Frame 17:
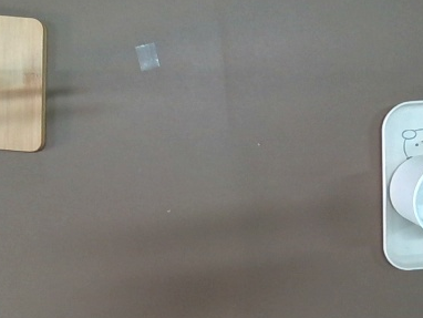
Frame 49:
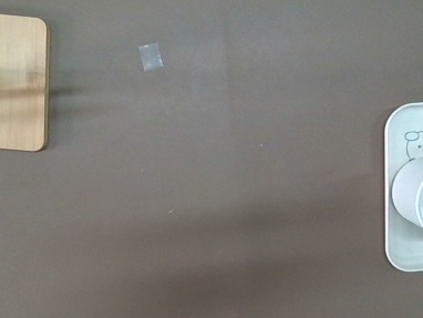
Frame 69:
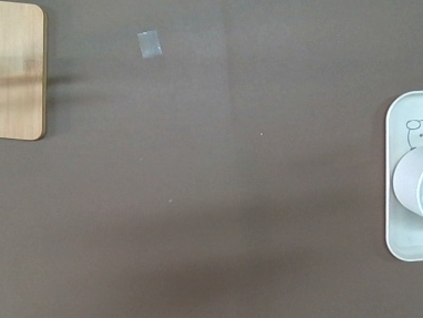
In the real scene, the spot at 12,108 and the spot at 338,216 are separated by forty-three centimetres, point to point.
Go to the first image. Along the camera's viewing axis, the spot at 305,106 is fifty-five centimetres out.
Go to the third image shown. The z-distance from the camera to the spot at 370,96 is fifty-four centimetres.
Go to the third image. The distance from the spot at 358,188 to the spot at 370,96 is twelve centimetres.
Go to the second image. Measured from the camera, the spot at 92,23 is fifty-four centimetres away.
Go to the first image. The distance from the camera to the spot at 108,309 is fifty-seven centimetres.
